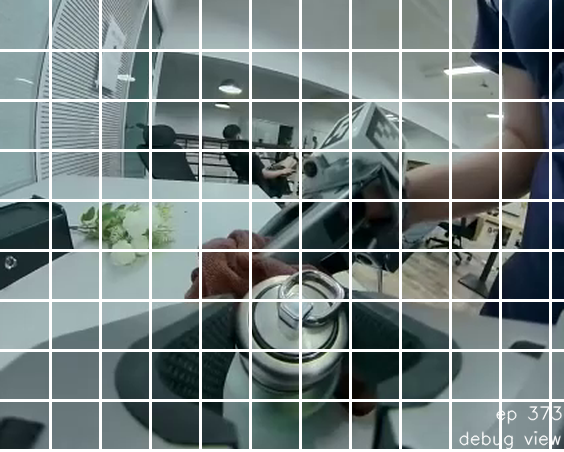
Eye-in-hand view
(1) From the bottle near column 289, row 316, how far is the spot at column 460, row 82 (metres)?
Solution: 6.32 metres
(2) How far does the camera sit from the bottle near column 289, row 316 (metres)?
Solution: 0.08 metres
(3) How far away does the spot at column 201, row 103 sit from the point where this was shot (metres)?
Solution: 3.16 metres
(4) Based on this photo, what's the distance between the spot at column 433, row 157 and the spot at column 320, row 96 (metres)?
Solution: 3.56 metres
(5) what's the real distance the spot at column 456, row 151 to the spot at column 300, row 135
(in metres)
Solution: 4.71 metres
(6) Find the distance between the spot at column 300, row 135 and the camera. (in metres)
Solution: 4.12 metres
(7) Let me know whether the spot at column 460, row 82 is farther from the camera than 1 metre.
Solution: yes
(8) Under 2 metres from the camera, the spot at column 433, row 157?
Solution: no
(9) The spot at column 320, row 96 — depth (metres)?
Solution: 3.72 metres
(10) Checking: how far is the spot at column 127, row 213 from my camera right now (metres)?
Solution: 0.27 metres
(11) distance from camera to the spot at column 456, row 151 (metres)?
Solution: 4.47 metres
